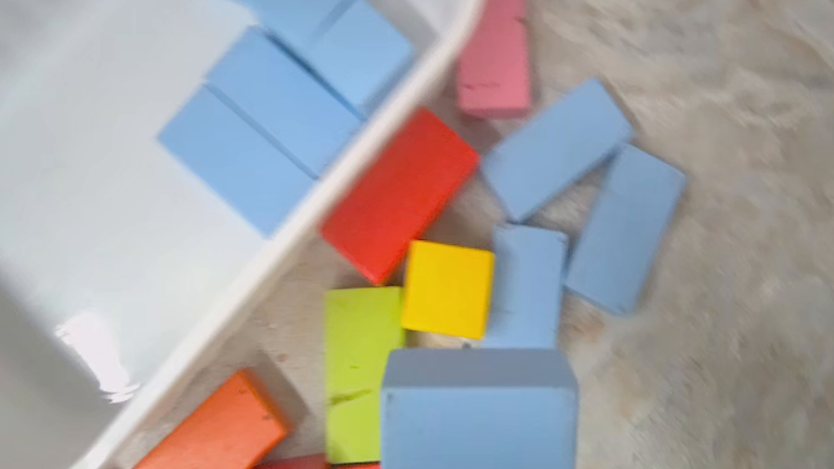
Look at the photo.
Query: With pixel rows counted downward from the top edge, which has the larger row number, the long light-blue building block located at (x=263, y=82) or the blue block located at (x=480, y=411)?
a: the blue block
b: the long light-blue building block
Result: a
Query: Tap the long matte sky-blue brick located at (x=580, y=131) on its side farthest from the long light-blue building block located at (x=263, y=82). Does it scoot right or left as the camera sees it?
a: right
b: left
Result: b
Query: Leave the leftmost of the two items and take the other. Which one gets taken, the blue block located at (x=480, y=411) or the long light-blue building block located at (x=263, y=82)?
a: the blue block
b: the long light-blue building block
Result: a
